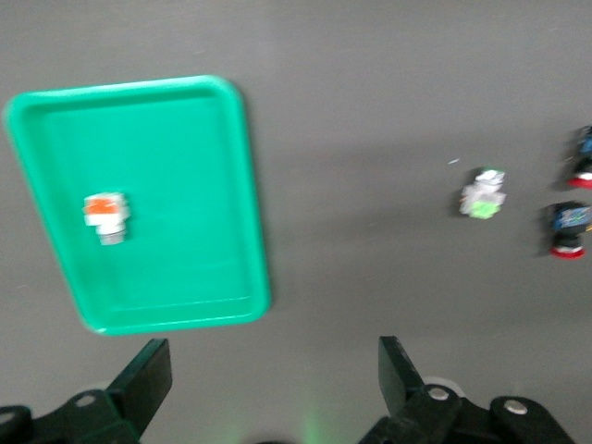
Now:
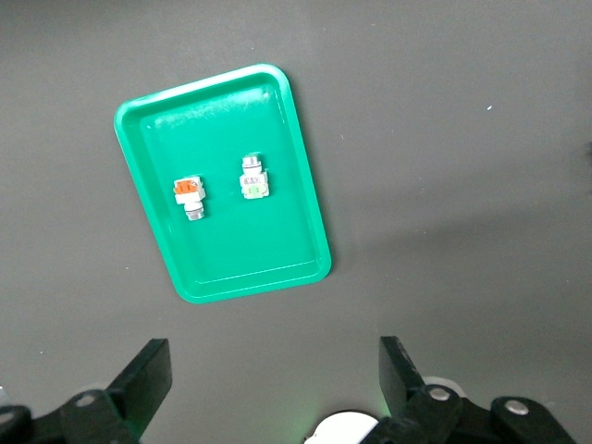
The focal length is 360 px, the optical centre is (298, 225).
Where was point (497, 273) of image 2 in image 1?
[435, 321]
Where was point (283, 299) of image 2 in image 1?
[211, 332]
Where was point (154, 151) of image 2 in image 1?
[65, 156]
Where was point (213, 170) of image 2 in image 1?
[139, 188]
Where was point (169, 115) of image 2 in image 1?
[86, 116]
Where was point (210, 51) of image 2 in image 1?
[145, 45]
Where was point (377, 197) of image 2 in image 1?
[326, 237]
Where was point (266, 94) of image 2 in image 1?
[212, 109]
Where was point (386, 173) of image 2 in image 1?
[337, 213]
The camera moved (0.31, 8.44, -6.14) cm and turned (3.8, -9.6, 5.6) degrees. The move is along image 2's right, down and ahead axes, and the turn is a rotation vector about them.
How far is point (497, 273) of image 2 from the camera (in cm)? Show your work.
In image 1: (435, 321)
Lens distortion: small
Without the rotation = (435, 321) rotated by (-3.8, 9.6, -5.6) degrees = (524, 338)
Shift in y = 338 - 273 = 65 px
Pixels from centre = 338 - 225 = 113 px
Depth = (focal length × move down - pixels from centre × move ahead) / shift = (360 × 8.44 - 113 × (-6.14)) / 65 = (3038.4 - (-693.82)) / 65 = 3732.22 / 65 = 57.4 cm
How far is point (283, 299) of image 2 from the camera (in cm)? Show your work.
In image 1: (211, 332)
Lens distortion: small
Without the rotation = (211, 332) rotated by (-3.8, 9.6, -5.6) degrees = (284, 361)
Shift in y = 361 - 299 = 62 px
Pixels from centre = 361 - 225 = 136 px
Depth = (focal length × move down - pixels from centre × move ahead) / shift = (360 × 8.44 - 136 × (-6.14)) / 62 = (3038.4 - (-835.04)) / 62 = 3873.44 / 62 = 62.5 cm
